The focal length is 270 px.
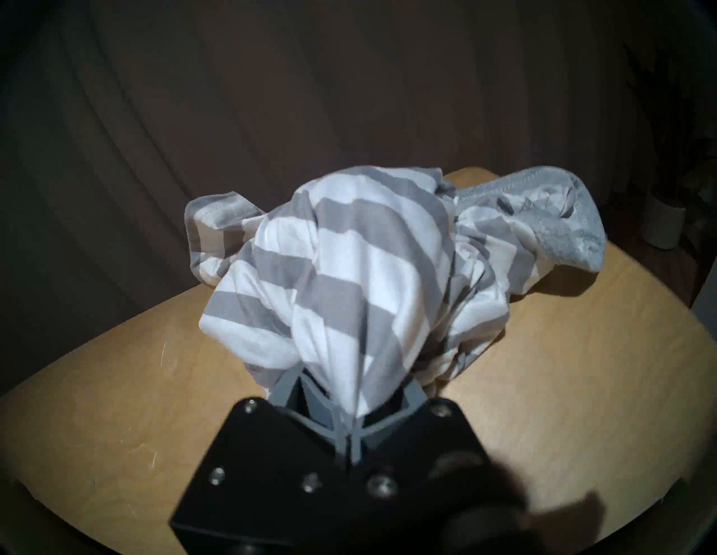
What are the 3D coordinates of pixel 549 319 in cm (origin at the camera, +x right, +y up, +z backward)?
(11.1, -2.5, -14.4)

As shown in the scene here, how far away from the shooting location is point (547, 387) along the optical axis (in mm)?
121

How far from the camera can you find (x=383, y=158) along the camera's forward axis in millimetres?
825

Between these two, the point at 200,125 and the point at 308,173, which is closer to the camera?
the point at 200,125

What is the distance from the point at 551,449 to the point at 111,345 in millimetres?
401

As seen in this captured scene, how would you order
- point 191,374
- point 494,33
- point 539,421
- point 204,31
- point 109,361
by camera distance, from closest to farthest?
point 539,421 < point 191,374 < point 109,361 < point 204,31 < point 494,33

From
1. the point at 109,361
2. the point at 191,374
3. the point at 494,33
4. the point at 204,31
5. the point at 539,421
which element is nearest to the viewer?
the point at 539,421

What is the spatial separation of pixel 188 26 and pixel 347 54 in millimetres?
386

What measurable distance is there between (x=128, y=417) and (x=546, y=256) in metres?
0.314

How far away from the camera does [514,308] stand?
0.511 ft

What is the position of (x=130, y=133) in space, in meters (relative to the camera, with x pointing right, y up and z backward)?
(-0.528, 0.337, -0.539)

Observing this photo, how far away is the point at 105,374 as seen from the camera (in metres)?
0.235

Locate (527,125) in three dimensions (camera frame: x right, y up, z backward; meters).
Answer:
(0.569, 0.495, -0.804)

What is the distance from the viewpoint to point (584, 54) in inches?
26.57

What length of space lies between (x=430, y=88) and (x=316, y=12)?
1.231 feet

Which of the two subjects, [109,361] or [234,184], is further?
[234,184]

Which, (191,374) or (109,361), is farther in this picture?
(109,361)

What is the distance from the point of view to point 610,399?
104mm

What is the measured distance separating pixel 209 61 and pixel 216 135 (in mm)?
174

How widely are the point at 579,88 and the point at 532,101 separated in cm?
24.5

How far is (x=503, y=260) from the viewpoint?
0.444ft

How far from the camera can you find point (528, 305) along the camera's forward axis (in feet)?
0.507

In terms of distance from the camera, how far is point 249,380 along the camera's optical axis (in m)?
0.178
